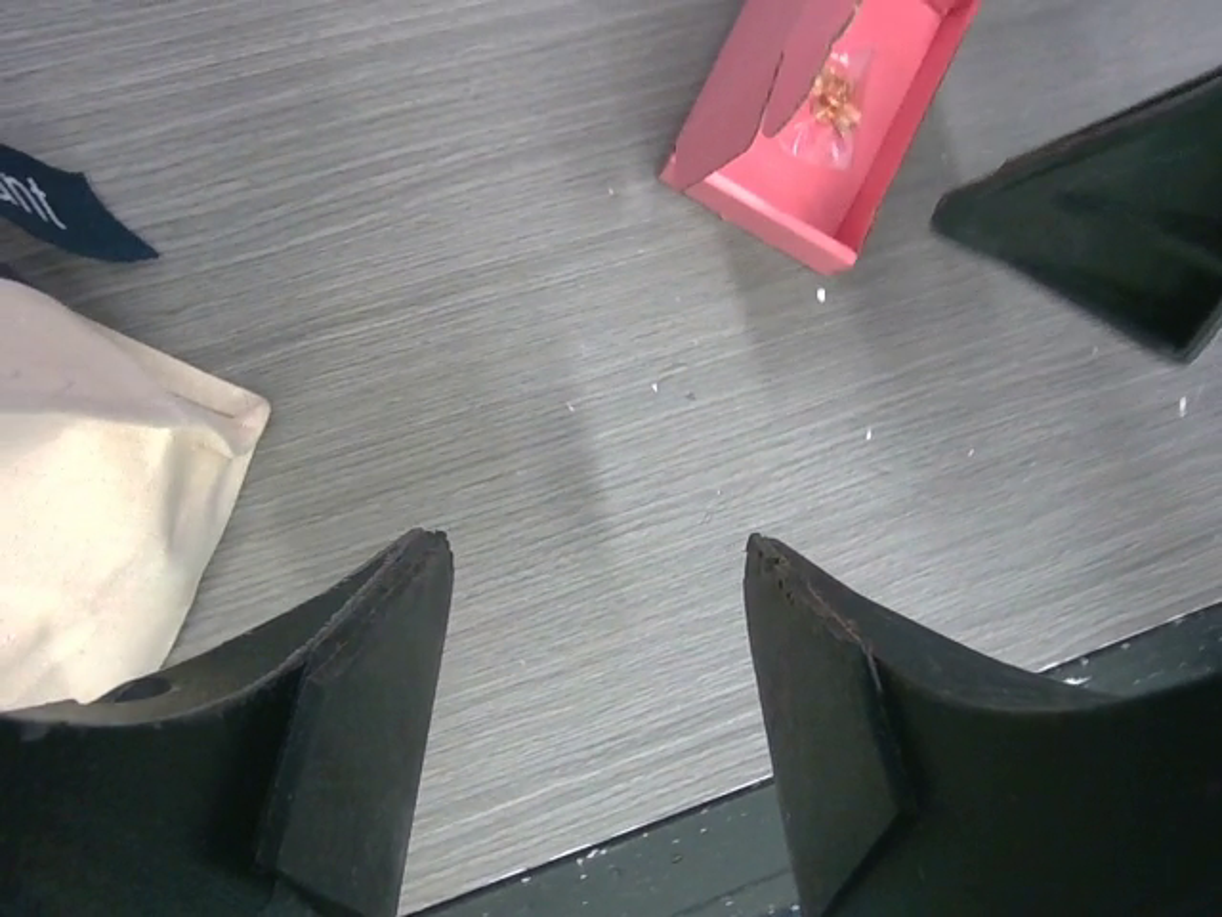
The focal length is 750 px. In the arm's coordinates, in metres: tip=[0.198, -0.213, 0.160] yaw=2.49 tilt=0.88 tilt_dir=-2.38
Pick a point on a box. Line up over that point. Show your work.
Box: at (812, 211)
Spot straight below the gripper: (530, 506)
Error right in the image ≈ 0.115 m
Error up in the image ≈ 0.119 m
Image right, in the arm's axes = (cos(yaw), sin(yaw)) = (cos(2.49), sin(2.49)) = (-0.795, 0.606)
Image up, in the arm's axes = (-sin(yaw), cos(yaw)) = (-0.606, -0.795)
Move = error right × image right + error up × image up = 0.115 × (-0.795, 0.606) + 0.119 × (-0.606, -0.795) = (-0.164, -0.025) m
Goal = tip + move = (0.198, -0.213) + (-0.164, -0.025) = (0.034, -0.238) m
Length of the move = √((-0.164)² + (-0.025)²) = 0.166 m
Already lined up (within 0.02 m)? 0.166 ≥ 0.02, so no
